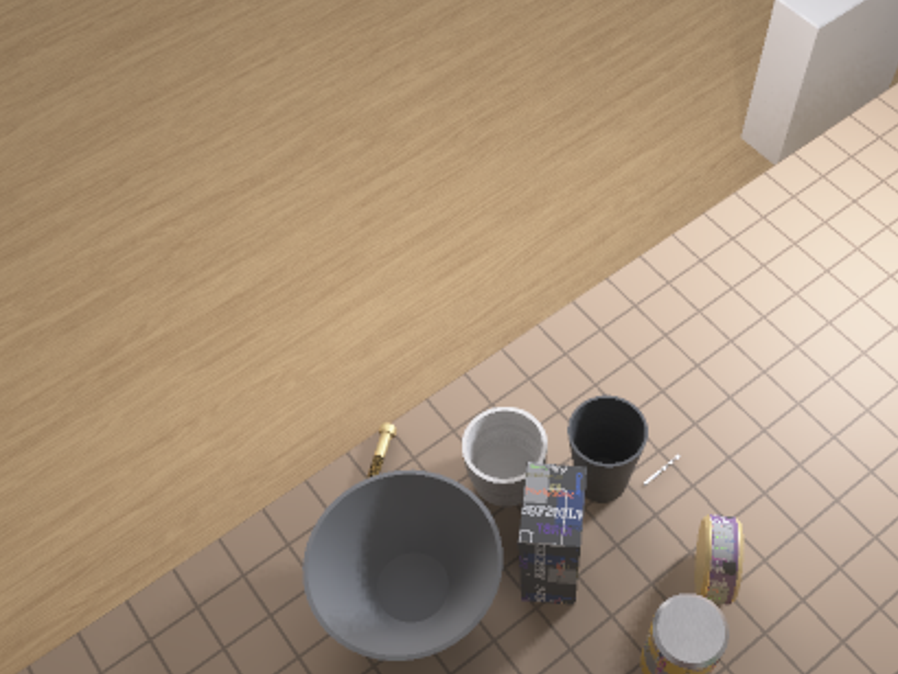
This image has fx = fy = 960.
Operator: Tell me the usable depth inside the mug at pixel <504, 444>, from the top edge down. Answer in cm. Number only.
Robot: 6.9
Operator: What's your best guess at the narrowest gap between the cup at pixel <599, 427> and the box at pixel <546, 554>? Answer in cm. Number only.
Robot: 2.7
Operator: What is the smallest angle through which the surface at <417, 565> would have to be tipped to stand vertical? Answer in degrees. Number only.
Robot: 89
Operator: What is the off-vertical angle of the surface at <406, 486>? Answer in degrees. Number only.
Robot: 33
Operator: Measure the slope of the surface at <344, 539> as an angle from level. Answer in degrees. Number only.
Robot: 56
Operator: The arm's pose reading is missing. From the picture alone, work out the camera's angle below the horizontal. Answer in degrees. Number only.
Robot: 57
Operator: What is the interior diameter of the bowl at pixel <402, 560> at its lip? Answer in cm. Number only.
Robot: 17.9
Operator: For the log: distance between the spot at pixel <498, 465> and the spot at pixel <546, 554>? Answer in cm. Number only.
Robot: 20.8
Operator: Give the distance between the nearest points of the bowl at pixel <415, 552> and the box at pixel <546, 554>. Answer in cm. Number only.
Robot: 1.7
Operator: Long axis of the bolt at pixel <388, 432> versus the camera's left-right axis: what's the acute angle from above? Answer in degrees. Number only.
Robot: 75
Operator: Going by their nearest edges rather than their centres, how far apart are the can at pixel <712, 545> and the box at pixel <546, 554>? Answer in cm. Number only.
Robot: 11.7
